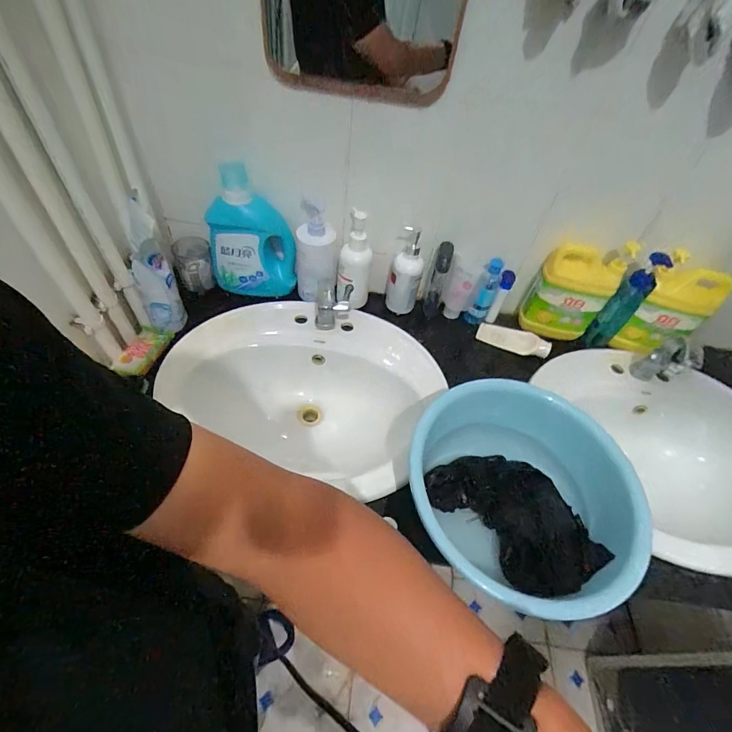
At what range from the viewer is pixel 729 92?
0.551m

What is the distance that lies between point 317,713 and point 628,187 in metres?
1.440

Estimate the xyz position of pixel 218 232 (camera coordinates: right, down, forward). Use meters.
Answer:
(-0.302, -0.273, 0.796)

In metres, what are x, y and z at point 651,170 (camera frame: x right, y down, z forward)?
(0.483, -0.331, 0.656)

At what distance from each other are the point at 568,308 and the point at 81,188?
3.031ft

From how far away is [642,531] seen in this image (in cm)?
51.2

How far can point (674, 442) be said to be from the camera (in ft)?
2.674

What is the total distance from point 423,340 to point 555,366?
0.294 m

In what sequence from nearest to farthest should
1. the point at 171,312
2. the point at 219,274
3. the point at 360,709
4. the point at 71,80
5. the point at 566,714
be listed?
1. the point at 566,714
2. the point at 71,80
3. the point at 171,312
4. the point at 219,274
5. the point at 360,709

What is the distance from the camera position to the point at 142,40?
0.540m

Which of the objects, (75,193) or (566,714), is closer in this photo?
(566,714)

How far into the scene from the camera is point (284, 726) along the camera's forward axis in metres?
1.023

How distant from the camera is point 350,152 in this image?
0.658 metres

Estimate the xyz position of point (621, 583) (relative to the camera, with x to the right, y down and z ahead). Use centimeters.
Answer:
(31.2, 26.6, 47.4)

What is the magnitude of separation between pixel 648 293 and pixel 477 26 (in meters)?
0.568

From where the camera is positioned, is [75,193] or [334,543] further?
[75,193]

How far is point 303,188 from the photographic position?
2.422ft

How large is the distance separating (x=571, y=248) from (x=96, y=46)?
0.882 metres

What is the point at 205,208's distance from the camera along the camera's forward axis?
79.6 cm

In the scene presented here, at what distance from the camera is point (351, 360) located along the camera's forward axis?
835mm

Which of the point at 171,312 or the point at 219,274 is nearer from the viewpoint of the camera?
the point at 171,312

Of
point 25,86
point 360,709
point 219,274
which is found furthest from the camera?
point 360,709

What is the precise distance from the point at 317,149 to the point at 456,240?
0.337m
